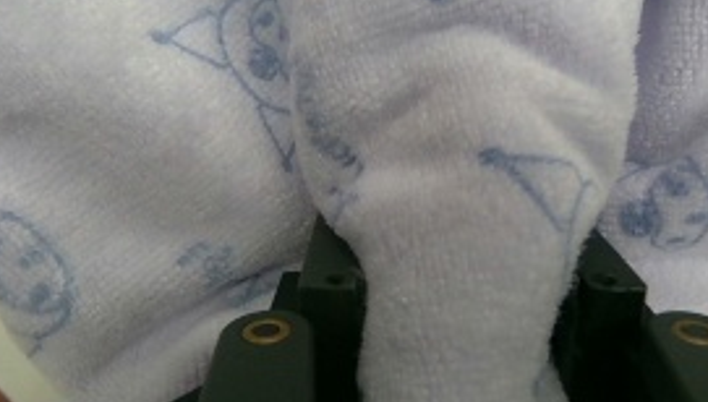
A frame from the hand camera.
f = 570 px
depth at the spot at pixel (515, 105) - 0.072 m
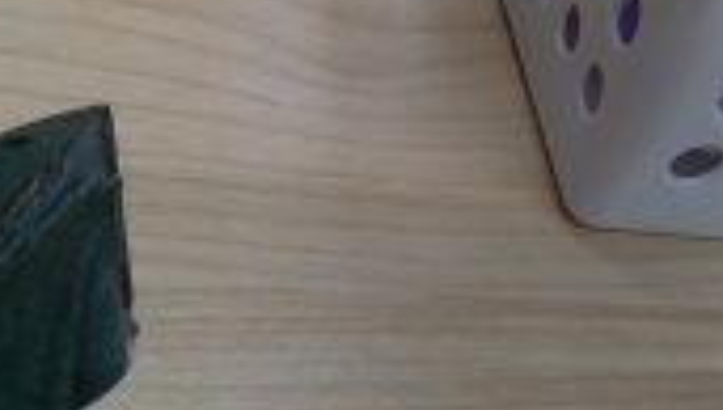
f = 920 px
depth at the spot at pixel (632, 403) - 0.139 m
